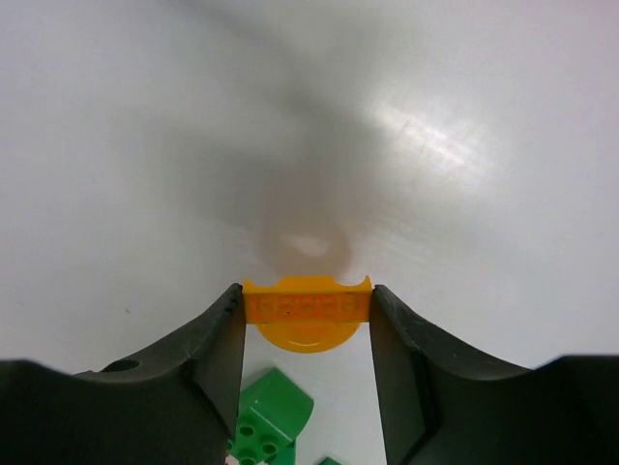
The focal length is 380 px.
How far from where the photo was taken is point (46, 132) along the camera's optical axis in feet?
0.531

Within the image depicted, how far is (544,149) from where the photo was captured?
157mm

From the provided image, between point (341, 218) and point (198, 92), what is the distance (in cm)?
8.0

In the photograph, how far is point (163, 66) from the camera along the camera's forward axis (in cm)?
15.1

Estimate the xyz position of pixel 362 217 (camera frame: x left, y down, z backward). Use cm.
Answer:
(-2.1, -0.8, -17.0)

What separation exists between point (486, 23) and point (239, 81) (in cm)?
9.7

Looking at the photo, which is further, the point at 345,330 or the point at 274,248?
the point at 274,248

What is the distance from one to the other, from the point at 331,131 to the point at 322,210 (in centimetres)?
3.5

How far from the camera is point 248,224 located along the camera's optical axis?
174 millimetres

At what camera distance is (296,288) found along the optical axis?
14.2 centimetres

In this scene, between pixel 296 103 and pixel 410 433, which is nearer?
pixel 410 433

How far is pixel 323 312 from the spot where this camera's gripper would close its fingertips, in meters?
0.011

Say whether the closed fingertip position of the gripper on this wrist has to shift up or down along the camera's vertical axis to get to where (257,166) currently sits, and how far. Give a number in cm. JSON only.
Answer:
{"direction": "up", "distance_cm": 5.3}

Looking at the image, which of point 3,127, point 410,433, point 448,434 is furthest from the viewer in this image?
point 3,127

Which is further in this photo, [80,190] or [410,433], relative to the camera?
[80,190]

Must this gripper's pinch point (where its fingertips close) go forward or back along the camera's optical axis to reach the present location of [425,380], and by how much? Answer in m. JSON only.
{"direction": "back", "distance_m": 0.075}

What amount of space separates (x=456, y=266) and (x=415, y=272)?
19mm

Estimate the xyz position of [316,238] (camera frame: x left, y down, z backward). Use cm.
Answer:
(-0.1, 0.2, -17.5)

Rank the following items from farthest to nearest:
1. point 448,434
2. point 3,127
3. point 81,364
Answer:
point 81,364
point 3,127
point 448,434

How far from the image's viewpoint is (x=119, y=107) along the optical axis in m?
0.157

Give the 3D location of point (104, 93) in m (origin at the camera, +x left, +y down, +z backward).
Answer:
(0.086, -0.058, -0.155)

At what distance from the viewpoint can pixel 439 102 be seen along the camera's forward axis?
15.2 centimetres

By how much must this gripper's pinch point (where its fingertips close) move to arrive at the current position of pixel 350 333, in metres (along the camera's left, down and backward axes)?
(-0.016, 0.016, -0.003)

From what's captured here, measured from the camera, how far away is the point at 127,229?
0.579 ft

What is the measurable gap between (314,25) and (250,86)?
34 millimetres

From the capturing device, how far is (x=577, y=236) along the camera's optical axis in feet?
0.557

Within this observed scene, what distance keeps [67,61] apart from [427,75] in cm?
14.4
